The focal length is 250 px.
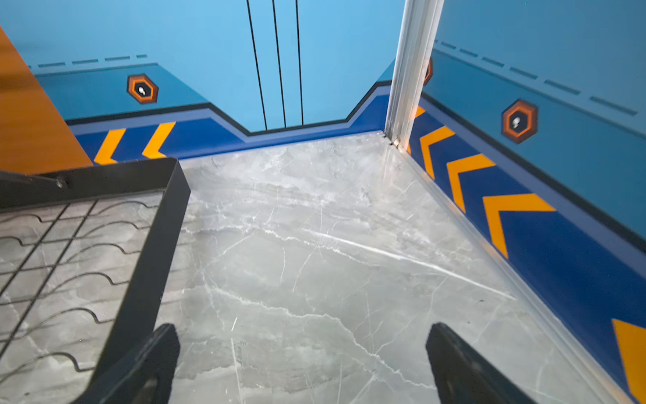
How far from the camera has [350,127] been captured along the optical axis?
0.525 m

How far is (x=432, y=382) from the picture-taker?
213mm

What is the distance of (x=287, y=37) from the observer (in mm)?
392

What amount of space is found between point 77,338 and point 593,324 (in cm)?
50.3

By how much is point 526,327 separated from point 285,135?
435 millimetres

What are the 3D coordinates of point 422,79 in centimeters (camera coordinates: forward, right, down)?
(45.0, 17.6, -20.5)

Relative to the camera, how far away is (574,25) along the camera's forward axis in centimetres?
24.3

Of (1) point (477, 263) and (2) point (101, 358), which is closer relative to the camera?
(2) point (101, 358)

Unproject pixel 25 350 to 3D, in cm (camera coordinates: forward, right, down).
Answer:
(20.8, -26.8, 12.5)

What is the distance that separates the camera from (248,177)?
1.310 ft

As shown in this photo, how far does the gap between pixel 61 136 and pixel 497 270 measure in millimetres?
671

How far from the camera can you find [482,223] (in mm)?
385

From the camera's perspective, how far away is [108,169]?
31.0 centimetres

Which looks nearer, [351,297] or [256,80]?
[351,297]

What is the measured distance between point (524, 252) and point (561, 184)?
0.093 meters

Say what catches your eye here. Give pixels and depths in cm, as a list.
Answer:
- rack (152, 256): 22.4 cm

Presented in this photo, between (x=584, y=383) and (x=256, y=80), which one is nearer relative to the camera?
(x=584, y=383)

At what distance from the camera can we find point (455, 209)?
419 mm
